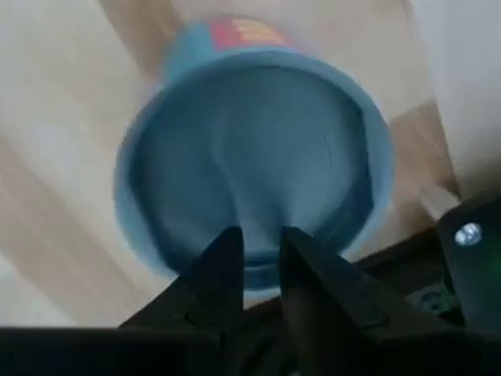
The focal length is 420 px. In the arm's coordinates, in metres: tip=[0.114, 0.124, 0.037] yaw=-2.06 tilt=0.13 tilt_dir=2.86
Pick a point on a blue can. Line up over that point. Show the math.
Blue can: at (249, 153)
Where the gripper would land: (263, 241)
Offset right in the picture ~ -0.004 m
Offset up in the picture ~ 0.024 m
Picture right, in the arm's axes = (cos(yaw), sin(yaw)) = (cos(-2.06), sin(-2.06)) = (-0.470, -0.883)
Picture up, in the arm's axes = (-sin(yaw), cos(yaw)) = (0.883, -0.470)
Move = offset right * picture right + offset up * picture up = -0.004 * (-0.470, -0.883) + 0.024 * (0.883, -0.470) = (0.023, -0.008) m
New position = tip + move = (0.114, 0.124) + (0.023, -0.008) = (0.137, 0.116) m
Distance to move = sqrt(0.023**2 + (-0.008)**2) = 0.024 m
Already lined up (within 0.02 m)? 0.024 >= 0.02, so no
